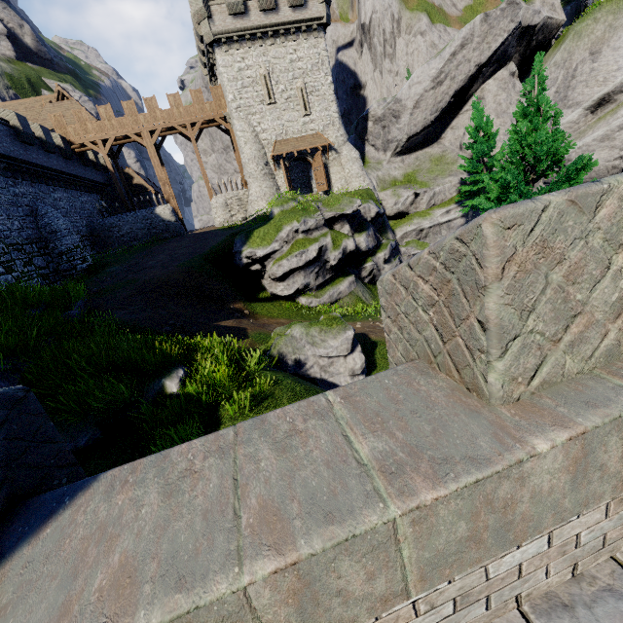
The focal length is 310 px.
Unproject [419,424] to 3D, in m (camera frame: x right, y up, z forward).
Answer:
(0.56, -0.59, 1.62)

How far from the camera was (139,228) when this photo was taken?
30.1m

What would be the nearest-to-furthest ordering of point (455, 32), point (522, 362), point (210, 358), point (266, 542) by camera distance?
point (266, 542) < point (522, 362) < point (210, 358) < point (455, 32)

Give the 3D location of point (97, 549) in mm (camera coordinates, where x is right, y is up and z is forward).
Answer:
(-943, -1051, 1375)

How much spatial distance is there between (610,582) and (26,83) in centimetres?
10130

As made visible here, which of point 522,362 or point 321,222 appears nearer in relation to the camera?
point 522,362

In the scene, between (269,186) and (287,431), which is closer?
(287,431)

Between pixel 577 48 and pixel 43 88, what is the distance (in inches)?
3740

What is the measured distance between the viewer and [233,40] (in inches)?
1031

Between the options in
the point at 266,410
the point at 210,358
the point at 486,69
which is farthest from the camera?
the point at 486,69

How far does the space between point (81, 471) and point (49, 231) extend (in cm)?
2635

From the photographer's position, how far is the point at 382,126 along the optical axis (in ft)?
119

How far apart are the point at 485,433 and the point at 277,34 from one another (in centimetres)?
3545

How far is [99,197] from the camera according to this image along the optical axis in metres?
34.0

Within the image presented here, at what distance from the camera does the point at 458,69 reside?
3072cm

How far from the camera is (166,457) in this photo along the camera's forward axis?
1.84 metres

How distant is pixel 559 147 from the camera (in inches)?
399

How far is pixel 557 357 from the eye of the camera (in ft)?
5.25

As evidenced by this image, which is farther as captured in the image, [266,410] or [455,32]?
[455,32]

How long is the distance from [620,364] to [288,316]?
16532mm

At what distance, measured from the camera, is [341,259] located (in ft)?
68.0

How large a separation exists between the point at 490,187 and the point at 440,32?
50.9 m

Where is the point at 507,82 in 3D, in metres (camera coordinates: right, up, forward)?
(19.64, 22.95, 31.19)
